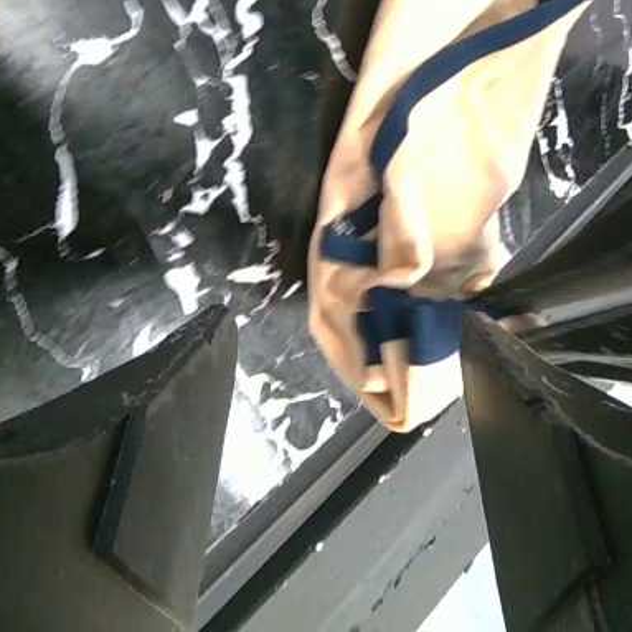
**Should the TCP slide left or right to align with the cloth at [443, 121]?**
My answer: right.

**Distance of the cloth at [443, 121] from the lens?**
Around 18.9 cm.

